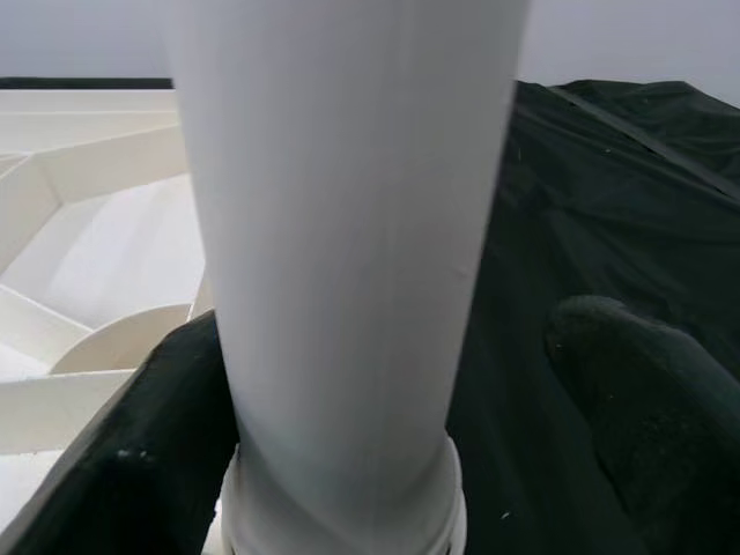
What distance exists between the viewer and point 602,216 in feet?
1.08

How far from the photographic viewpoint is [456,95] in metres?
0.04

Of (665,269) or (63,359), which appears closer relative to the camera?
(63,359)

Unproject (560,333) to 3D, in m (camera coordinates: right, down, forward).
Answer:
(0.037, 0.012, 0.090)

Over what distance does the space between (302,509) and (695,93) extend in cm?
56.6

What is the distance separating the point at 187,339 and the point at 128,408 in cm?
1.4

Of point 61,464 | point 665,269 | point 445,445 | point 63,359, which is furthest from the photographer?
point 665,269

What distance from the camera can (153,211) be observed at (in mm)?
303

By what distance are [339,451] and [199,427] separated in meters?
0.02

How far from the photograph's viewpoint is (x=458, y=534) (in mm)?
103

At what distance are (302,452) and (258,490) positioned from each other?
1.6 centimetres

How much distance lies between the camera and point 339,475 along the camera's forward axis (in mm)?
63

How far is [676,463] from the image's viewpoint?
6.1 centimetres

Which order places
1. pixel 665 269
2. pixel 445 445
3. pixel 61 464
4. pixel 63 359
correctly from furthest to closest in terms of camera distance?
1. pixel 665 269
2. pixel 63 359
3. pixel 445 445
4. pixel 61 464

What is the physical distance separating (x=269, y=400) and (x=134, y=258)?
244 mm

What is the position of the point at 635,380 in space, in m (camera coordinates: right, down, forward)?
(0.040, 0.017, 0.071)

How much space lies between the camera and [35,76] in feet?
1.41

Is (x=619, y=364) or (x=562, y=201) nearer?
(x=619, y=364)

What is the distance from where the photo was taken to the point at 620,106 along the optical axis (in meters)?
0.47

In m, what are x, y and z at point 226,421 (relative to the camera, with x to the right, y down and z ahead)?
(-0.021, 0.022, 0.068)

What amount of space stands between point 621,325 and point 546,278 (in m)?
0.20

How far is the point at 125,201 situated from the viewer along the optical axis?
1.018 ft

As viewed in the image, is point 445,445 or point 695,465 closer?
point 695,465
